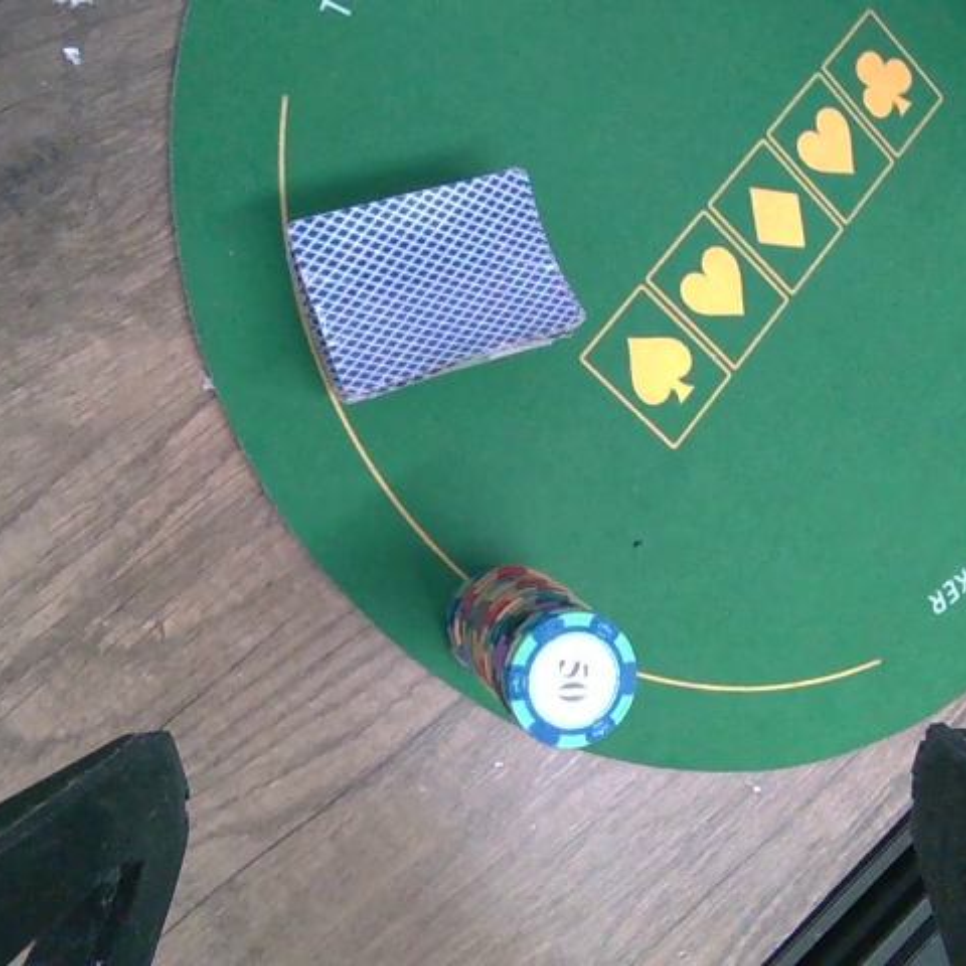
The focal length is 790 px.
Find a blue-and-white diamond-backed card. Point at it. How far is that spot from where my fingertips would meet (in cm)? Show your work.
Where the fingertips would meet: pixel (548, 777), depth: about 9.5 cm
Blue-and-white diamond-backed card: pixel (439, 280), depth: about 26.8 cm
Forward = object depth - fingertip depth = 26.8 - 9.5 = 17.3 cm
Right of the fingertips: about -3.6 cm
Down from the fingertips: about -10.6 cm
Total distance = sqrt(forward^2 + right^2 + down^2) = sqrt(17.3^2 + (-3.6)^2 + (-10.6)^2) = 20.6 cm
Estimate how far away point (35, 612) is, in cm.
26.0
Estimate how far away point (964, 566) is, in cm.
37.7
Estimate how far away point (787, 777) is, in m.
0.349
